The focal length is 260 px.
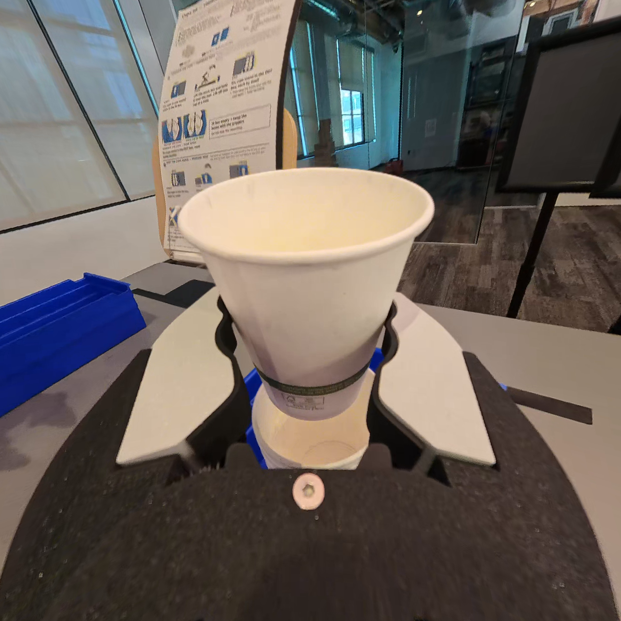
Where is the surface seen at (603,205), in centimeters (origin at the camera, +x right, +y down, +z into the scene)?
(312.2, -111.7, 277.4)

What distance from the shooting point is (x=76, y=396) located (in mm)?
423

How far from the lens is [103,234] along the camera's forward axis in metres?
2.604

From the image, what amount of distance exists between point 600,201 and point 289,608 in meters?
4.300

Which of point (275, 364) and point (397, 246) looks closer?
point (397, 246)

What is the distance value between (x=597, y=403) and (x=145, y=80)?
13.319 ft

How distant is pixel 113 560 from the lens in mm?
40

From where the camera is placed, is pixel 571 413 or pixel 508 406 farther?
pixel 571 413

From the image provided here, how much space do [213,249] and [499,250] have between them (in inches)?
108.42

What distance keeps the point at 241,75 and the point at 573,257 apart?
2602 millimetres

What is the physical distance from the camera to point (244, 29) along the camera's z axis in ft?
1.260

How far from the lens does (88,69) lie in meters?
2.372

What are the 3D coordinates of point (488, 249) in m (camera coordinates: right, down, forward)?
(1.568, -0.540, 2.294)

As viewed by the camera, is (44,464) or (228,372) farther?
(44,464)

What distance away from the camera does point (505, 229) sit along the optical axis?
2.622m

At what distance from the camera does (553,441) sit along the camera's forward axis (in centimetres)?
26.6

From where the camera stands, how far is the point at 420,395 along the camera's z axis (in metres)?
0.072

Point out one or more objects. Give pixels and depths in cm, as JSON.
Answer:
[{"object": "white paper cup", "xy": [309, 268], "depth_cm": 6.8}]
